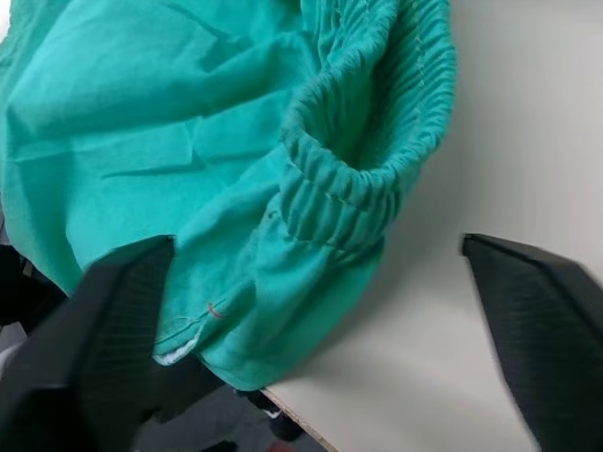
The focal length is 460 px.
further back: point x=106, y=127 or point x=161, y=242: point x=106, y=127
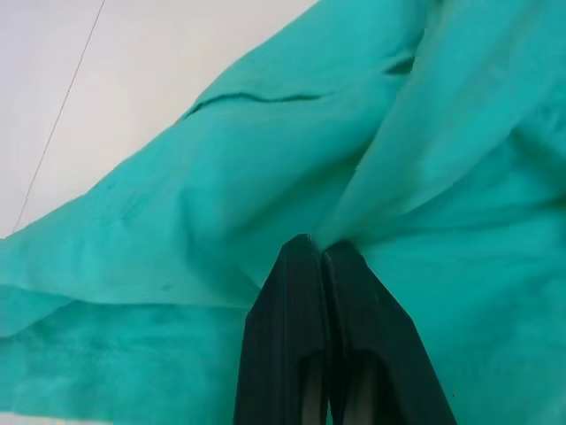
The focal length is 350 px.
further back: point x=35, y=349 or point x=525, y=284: point x=35, y=349
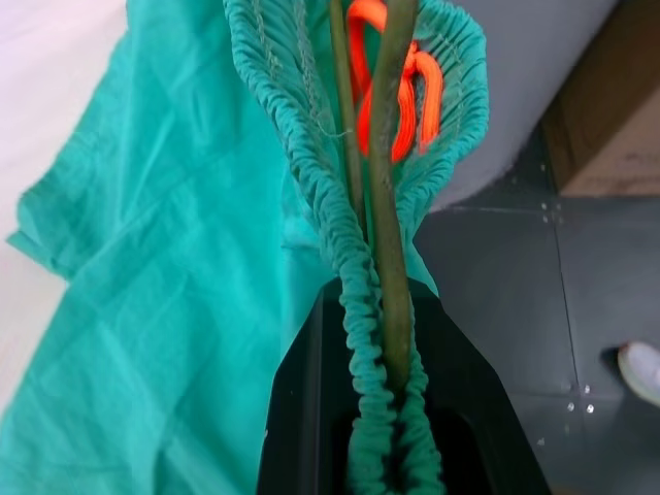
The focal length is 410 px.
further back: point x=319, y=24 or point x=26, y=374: point x=26, y=374
